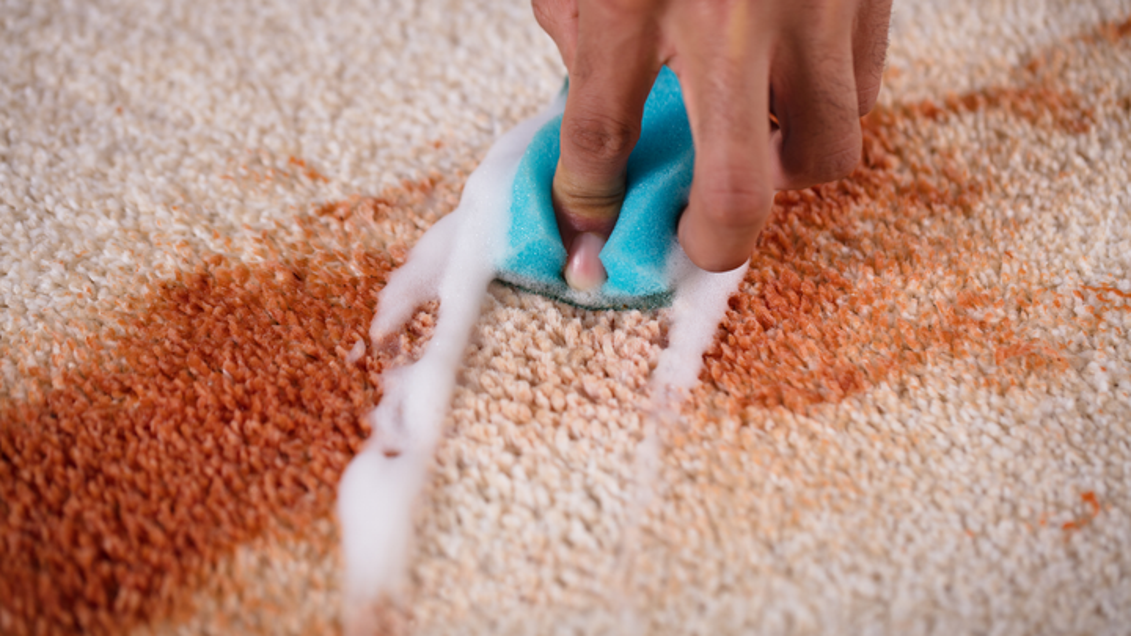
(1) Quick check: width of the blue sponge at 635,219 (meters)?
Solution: 0.063 m
